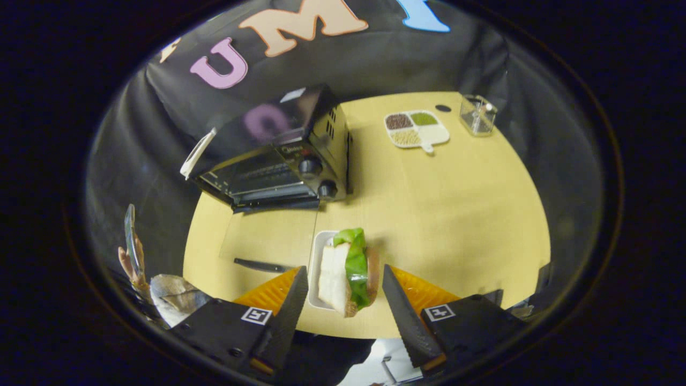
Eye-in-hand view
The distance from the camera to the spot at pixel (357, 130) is 48.3 centimeters.
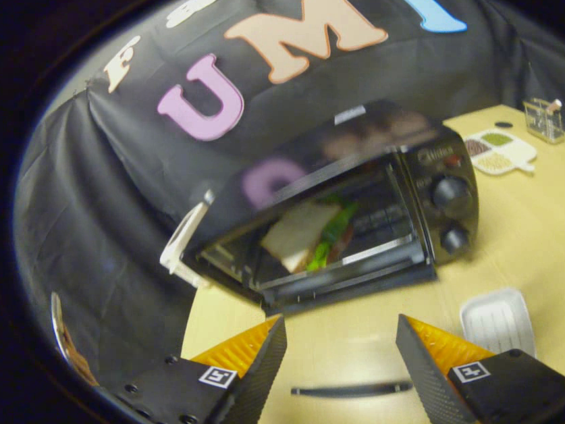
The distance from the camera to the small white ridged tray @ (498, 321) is 11.2 centimeters.
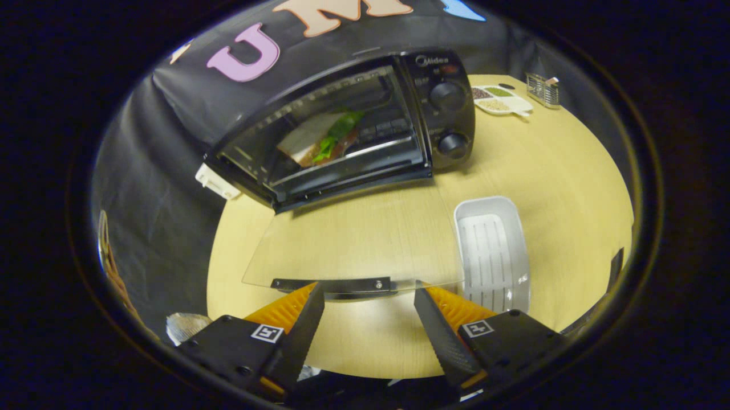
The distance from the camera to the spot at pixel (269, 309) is 8.9 centimeters.
